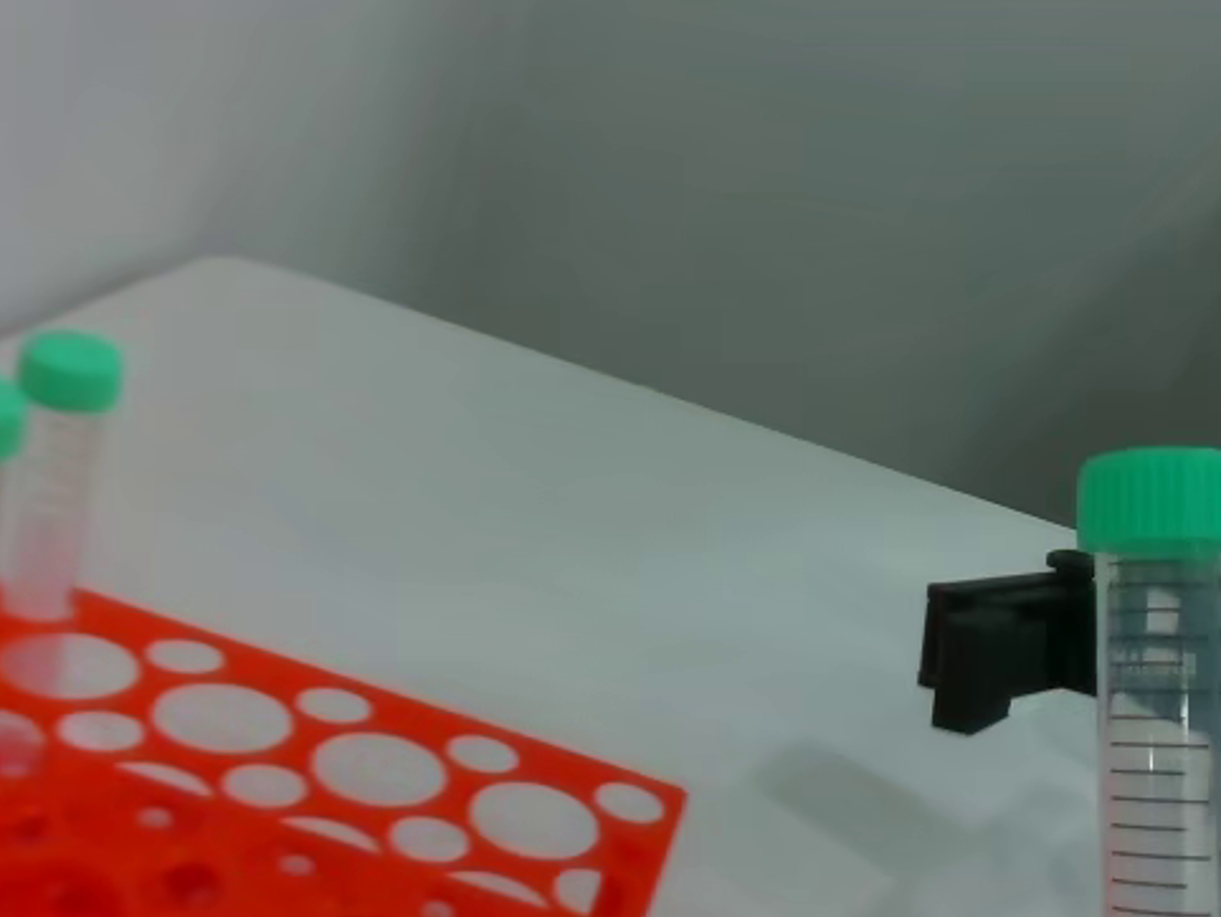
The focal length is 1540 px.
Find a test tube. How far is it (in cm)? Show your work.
Pixel: (69, 366)
Opposite edges: (42, 622), (74, 333)
Size in pixels = √((74 − 42)² + (622 − 333)²) = 291 px
Actual size ≈ 6.7 cm
Depth = focal length × actual size ÷ size in pixels = 1540 × 6.7 ÷ 291 = 35.5 cm
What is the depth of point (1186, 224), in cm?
93.9
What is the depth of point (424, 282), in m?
0.988
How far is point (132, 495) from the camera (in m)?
0.522
